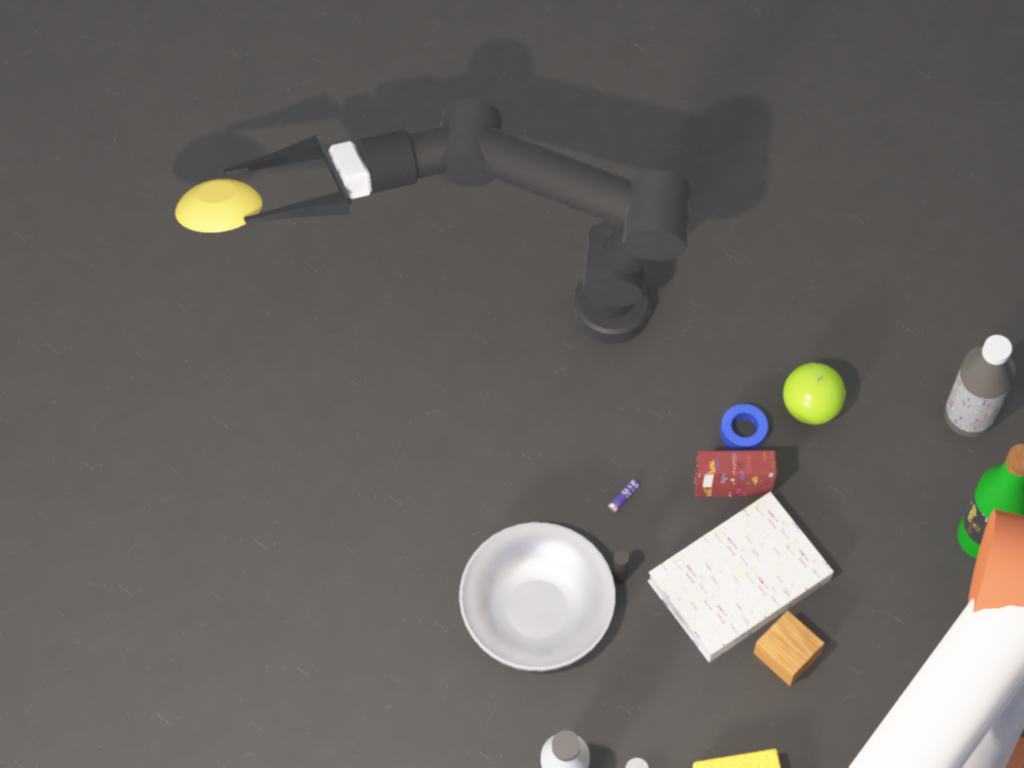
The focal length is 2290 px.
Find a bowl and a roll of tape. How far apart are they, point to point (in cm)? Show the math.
Bowl: at (537, 596), depth: about 259.9 cm
Roll of tape: at (747, 415), depth: about 268.2 cm
Gap across the image: about 32.1 cm
Depth gap = 268.2 - 259.9 = 8.3 cm
Total distance = sqrt(gap across the image^2 + depth gap^2) = sqrt(32.1^2 + 8.3^2) = 33.2 cm
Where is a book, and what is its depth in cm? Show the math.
Position in the image: (740, 576)
Edge pixels: (677, 618), (802, 534)
Apparent size = sqrt((802 - 677)^2 + (618 - 534)^2) = 151 px
Real size: about 17.6 cm
Depth = focal length * real size / apparent size = 2290 * 17.6 / 151 = 266.9 cm
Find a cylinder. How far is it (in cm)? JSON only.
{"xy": [620, 567], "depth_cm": 255.7}
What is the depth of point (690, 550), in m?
2.594
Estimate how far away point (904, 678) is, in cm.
255.9
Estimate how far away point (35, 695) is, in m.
2.559
